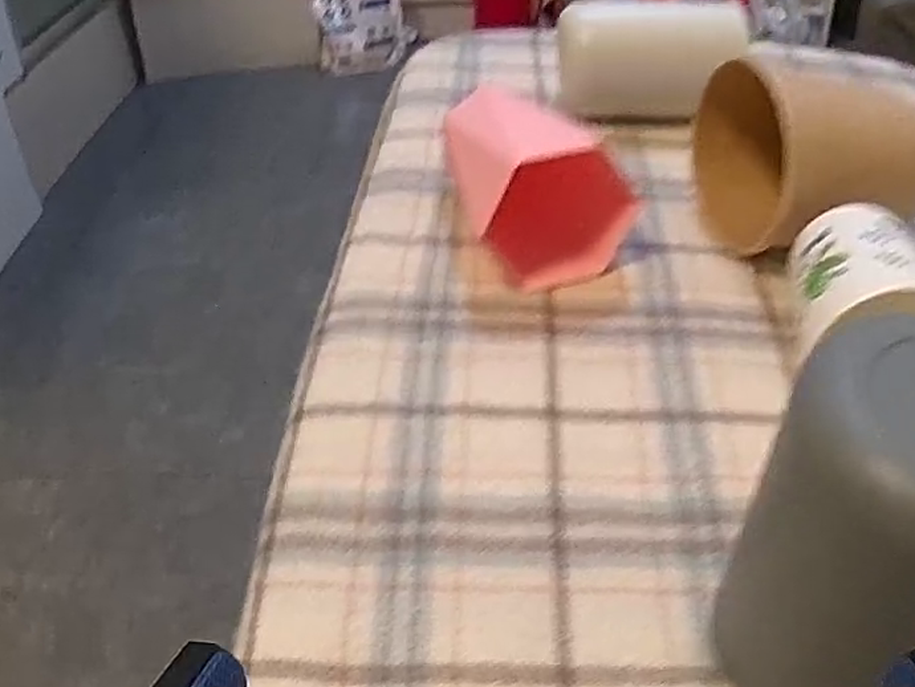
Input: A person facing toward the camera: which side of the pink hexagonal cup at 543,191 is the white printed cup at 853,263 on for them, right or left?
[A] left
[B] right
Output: [A] left
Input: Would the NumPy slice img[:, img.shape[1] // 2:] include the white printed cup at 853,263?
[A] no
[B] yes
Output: [B] yes
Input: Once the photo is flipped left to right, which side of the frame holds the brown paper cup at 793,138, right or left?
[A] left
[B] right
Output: [A] left
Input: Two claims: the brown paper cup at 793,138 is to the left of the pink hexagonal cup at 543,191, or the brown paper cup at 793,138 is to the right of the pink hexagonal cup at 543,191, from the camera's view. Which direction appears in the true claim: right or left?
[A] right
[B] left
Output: [A] right
